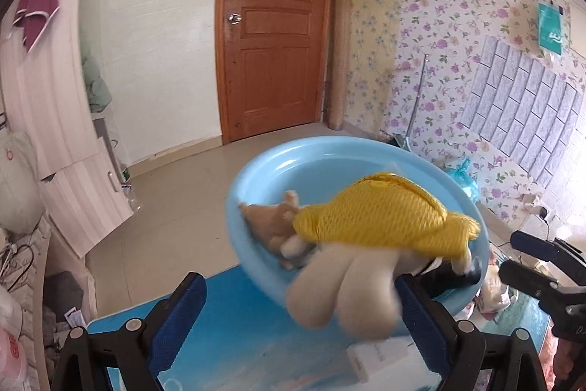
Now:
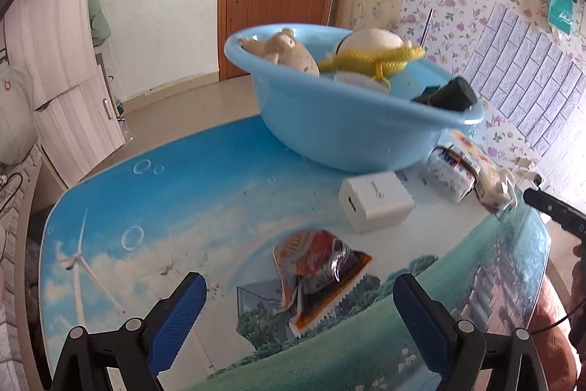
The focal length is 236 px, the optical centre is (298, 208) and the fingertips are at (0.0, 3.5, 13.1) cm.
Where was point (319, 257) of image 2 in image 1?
out of view
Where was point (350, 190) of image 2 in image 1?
[356, 356]
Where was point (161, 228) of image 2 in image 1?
[197, 383]
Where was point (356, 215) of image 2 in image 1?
[361, 372]
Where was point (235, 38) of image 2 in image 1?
[235, 202]
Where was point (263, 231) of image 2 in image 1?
[284, 389]
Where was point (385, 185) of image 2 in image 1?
[386, 346]
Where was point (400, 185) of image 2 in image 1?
[400, 342]
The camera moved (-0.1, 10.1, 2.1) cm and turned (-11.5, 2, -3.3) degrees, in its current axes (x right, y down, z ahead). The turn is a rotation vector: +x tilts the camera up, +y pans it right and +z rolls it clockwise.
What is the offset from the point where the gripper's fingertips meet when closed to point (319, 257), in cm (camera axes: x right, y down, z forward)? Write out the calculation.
In image 1: out of view, so can't triangulate
Depth ~ 12.1 cm
Right of the camera = (x - centre x) * depth / focal length = (319 - 298) * 12.1 / 236 = 1.1 cm
Down from the camera = (y - centre y) * depth / focal length = (257 - 208) * 12.1 / 236 = 2.5 cm
Offset = (right, down, depth) - fingertips = (1.1, 2.5, 12.1) - (0.0, 3.5, 13.1) = (1.1, -1.0, -1.0) cm
Is that point where the fingertips would close? maybe
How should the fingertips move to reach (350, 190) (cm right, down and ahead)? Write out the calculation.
In image 1: (356, 356)
Lens distortion: too large to triangulate
Depth ~ 16.5 cm
Right of the camera = (x - centre x) * depth / focal length = (350 - 298) * 16.5 / 236 = 3.6 cm
Down from the camera = (y - centre y) * depth / focal length = (190 - 208) * 16.5 / 236 = -1.3 cm
Offset = (right, down, depth) - fingertips = (3.6, -1.3, 16.5) - (0.0, 3.5, 13.1) = (3.6, -4.8, 3.4) cm
Is that point where the fingertips would close? no
